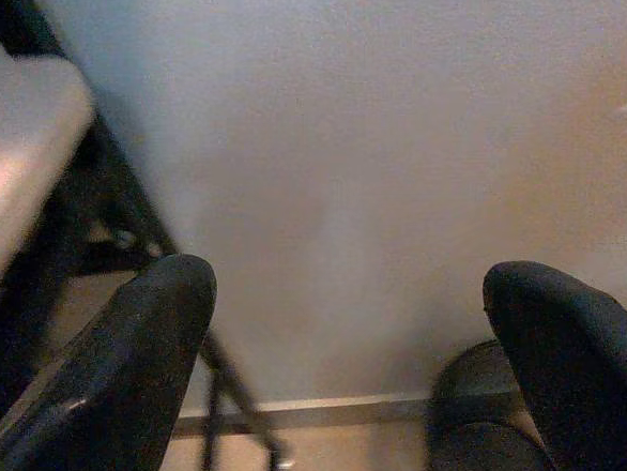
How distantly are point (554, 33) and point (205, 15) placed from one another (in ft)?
0.74

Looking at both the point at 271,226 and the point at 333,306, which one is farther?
the point at 333,306

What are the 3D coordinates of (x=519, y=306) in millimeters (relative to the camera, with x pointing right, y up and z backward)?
(42, -14, -88)

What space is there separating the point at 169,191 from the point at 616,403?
13.87 inches

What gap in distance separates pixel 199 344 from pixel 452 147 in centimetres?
30.8

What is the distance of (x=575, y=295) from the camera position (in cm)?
7.4

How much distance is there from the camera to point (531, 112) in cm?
33.1

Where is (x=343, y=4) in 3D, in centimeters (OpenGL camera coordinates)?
(1.9, 14.2, -26.8)

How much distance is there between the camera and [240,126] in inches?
12.86

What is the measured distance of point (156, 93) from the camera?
29.9 cm

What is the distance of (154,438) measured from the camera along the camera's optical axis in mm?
73

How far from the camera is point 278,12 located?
0.27m

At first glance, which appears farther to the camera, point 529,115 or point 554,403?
point 529,115

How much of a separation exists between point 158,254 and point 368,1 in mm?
240

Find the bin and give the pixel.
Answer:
[483,427]

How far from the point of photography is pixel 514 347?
90 millimetres

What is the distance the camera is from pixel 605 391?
63 millimetres

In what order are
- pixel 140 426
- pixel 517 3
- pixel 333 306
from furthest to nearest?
pixel 333 306 > pixel 517 3 > pixel 140 426
